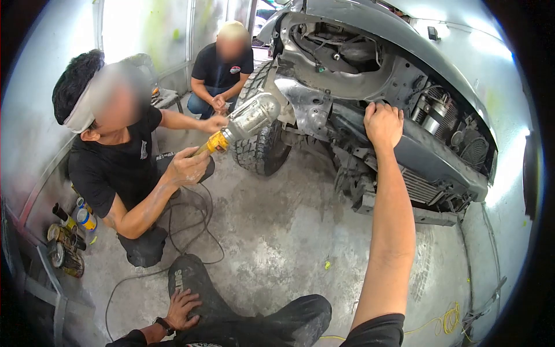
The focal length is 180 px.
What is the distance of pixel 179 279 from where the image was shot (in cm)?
47.8

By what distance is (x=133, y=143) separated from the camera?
1.528 ft

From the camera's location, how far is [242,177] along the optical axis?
118.1 centimetres

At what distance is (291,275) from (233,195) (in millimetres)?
573

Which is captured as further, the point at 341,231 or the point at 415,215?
the point at 341,231

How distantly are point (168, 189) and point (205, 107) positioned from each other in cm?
94.3

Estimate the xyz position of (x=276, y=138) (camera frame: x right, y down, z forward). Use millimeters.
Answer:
(54, -176, 829)

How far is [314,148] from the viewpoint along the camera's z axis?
1.06 meters

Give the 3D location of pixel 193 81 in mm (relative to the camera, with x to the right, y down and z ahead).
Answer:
(-500, -655, 1046)

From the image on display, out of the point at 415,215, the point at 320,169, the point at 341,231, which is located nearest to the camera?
the point at 415,215

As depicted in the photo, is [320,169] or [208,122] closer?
[208,122]

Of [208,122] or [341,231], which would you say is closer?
[208,122]

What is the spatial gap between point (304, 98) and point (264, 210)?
2.289 ft

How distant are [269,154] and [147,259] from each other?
0.70m

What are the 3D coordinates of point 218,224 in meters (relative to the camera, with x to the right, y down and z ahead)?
(-0.253, 0.267, 0.921)

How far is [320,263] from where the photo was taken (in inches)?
33.20

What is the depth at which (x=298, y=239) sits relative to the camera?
36.48 inches

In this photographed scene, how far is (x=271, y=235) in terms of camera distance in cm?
91.8

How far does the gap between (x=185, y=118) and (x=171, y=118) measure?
0.244 feet

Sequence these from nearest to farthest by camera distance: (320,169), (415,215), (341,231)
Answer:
(415,215)
(341,231)
(320,169)

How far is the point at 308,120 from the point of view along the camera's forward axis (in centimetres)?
57.3

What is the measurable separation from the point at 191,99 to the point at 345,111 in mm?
1120

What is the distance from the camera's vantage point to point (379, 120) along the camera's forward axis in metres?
0.32
